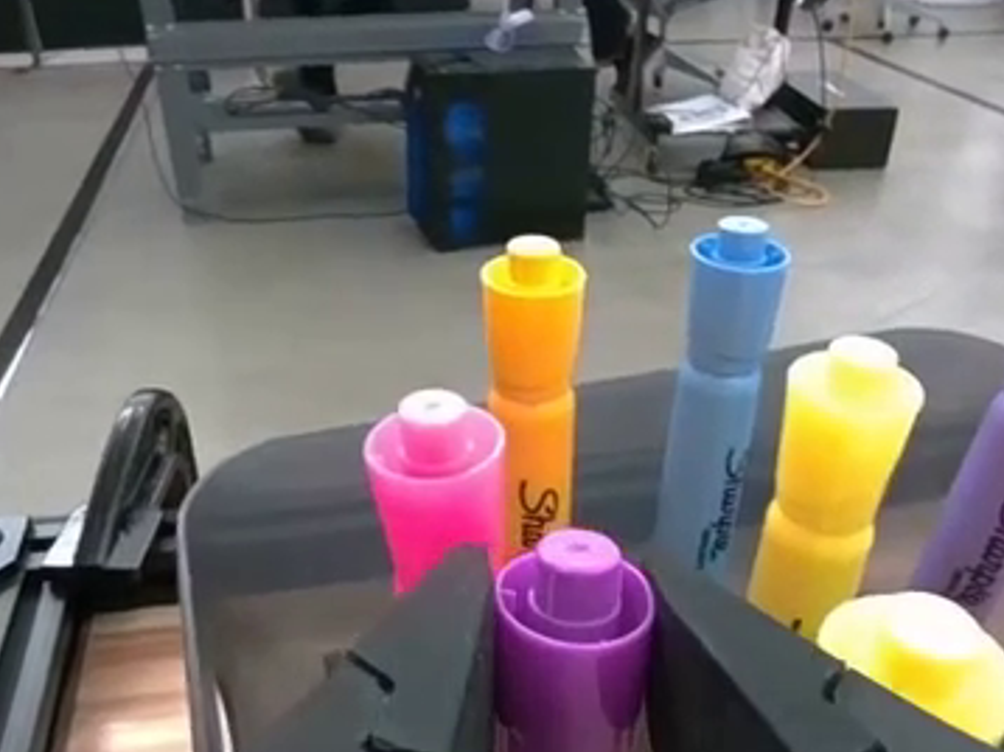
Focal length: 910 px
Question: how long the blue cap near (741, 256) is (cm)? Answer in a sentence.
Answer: It measures roughly 3.0 centimetres.

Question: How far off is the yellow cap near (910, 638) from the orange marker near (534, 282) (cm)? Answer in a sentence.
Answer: My estimate is 9.2 centimetres.

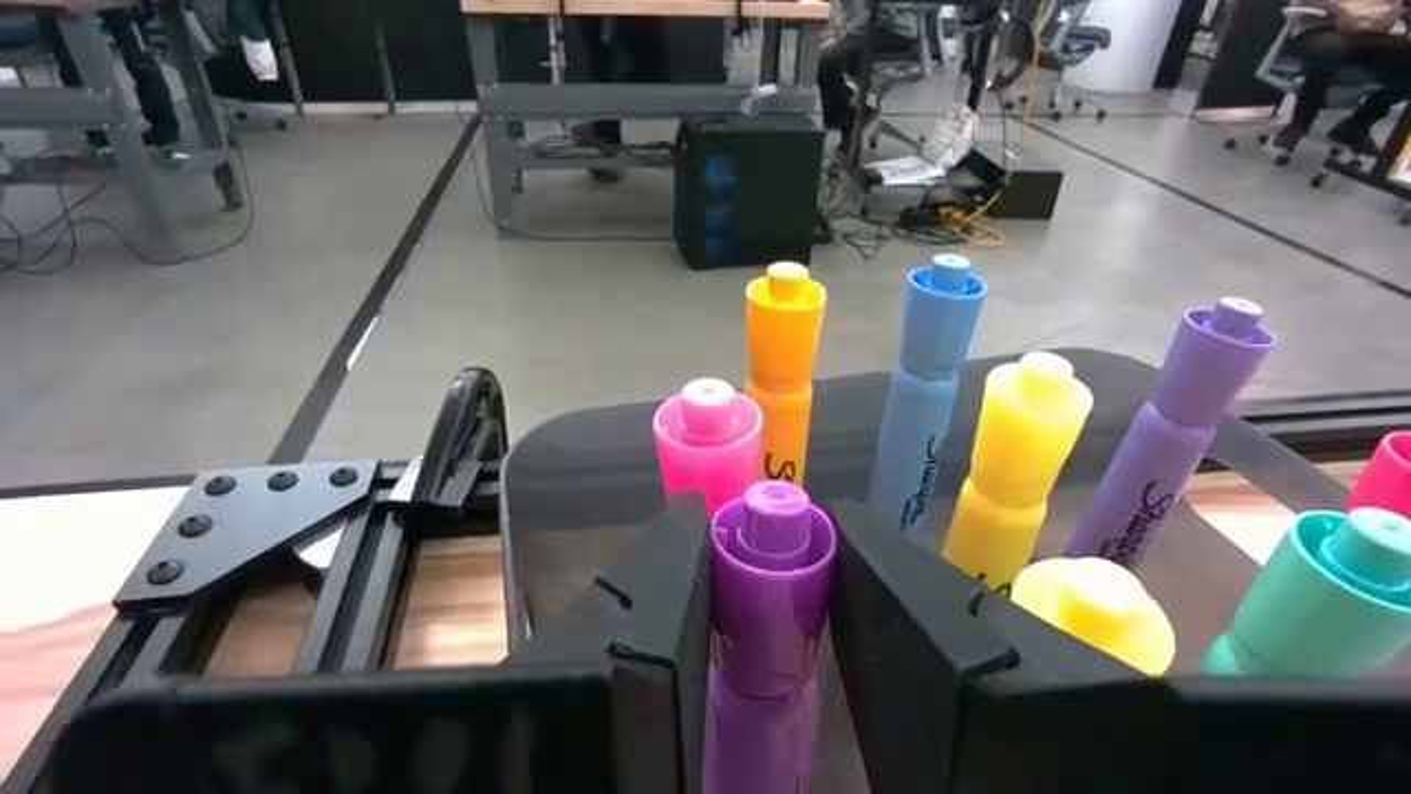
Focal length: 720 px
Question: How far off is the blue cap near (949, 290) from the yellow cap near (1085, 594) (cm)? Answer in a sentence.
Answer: My estimate is 9.9 centimetres.

